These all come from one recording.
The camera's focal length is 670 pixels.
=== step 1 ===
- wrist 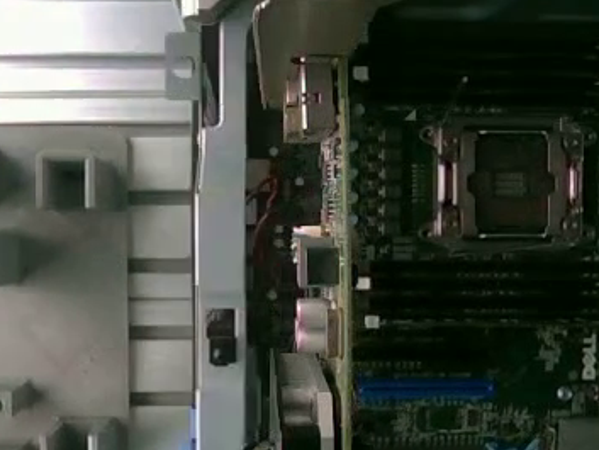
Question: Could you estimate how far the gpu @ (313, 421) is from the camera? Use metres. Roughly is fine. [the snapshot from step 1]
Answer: 0.14 m

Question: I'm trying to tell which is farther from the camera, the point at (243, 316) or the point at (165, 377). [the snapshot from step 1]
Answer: the point at (165, 377)

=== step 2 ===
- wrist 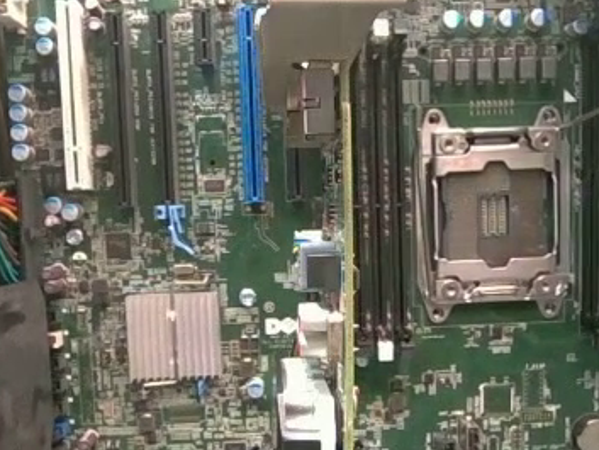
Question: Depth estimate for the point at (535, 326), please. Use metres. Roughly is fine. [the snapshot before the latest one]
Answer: 0.38 m

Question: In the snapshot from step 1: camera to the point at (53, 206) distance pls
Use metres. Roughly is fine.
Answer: 0.36 m

